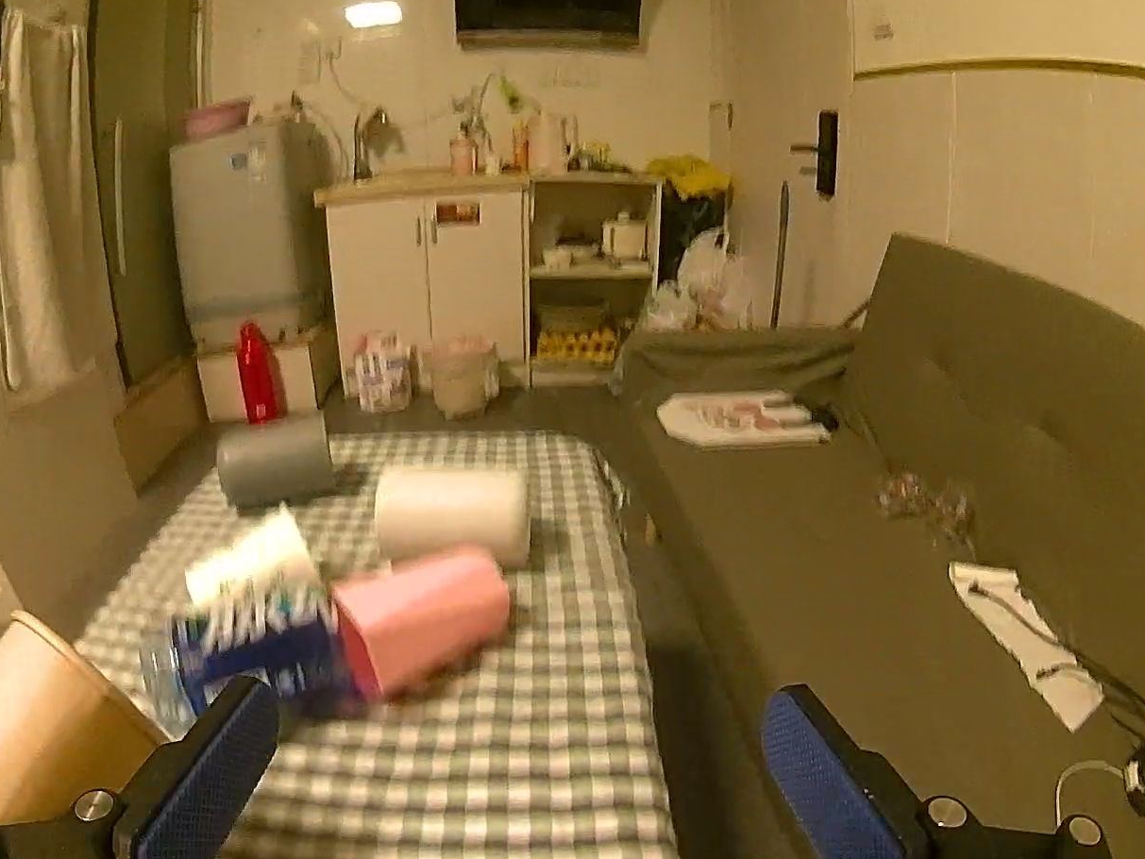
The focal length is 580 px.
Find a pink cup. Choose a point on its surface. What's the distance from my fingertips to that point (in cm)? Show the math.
Where the fingertips would meet: pixel (529, 675), depth ≈ 12.9 cm
Pink cup: pixel (410, 620), depth ≈ 28.8 cm
Ahead = object depth − fingertip depth = 28.8 − 12.9 = 15.9 cm
Right of the fingertips ≈ -6.0 cm
Down from the fingertips ≈ 1.7 cm
Total distance = √(ahead² + right² + down²) = √(15.9² + (-6.0)² + 1.7²) = 17.1 cm
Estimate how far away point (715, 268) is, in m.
1.90
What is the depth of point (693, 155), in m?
1.99
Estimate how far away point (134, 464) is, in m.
1.52
